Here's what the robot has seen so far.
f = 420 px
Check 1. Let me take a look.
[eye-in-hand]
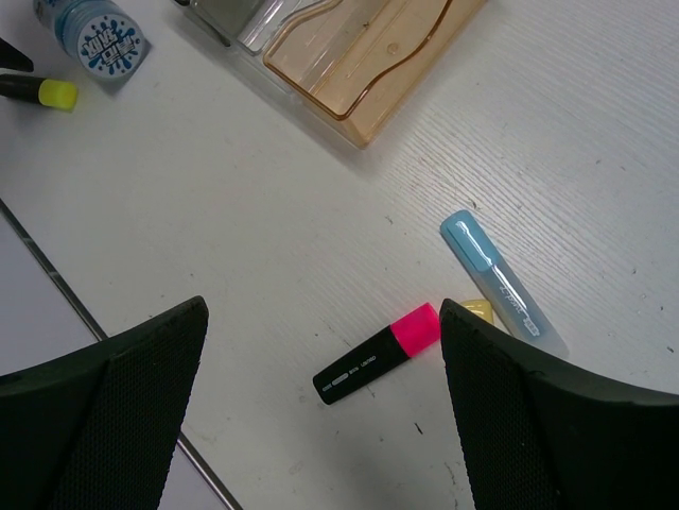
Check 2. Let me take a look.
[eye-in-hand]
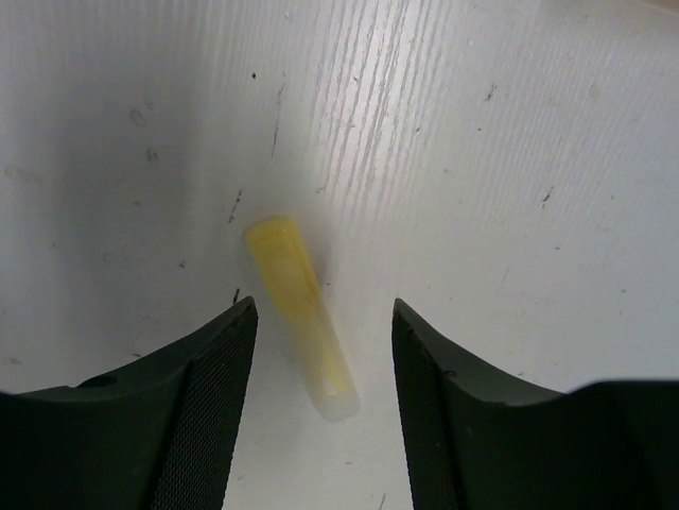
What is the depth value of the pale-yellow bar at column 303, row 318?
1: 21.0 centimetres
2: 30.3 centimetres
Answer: 1
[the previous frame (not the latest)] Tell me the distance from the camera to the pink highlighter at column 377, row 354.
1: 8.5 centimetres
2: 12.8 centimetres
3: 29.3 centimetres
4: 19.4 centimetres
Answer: 3
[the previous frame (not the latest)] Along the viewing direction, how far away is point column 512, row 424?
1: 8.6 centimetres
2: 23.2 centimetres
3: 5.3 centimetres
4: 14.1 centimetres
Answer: 1
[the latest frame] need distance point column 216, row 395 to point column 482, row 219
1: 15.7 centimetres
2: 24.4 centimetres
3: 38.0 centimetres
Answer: 1
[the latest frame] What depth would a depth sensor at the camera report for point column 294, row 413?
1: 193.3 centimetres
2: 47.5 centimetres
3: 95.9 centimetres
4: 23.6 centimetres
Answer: 4
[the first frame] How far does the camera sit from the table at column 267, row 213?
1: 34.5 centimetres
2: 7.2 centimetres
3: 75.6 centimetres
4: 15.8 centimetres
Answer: 1
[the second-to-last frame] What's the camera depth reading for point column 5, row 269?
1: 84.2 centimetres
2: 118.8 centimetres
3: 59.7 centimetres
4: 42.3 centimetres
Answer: 4
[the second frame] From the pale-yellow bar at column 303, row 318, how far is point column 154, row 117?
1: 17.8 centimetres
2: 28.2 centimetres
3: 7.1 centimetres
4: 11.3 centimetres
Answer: 4
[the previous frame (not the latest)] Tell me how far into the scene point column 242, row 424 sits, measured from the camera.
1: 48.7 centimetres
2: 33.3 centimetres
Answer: 2
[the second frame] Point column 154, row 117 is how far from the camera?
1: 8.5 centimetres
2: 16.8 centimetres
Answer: 2
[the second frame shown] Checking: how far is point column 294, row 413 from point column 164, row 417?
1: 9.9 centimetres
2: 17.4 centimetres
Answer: 2
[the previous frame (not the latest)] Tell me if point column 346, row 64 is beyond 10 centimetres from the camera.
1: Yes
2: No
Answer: 1
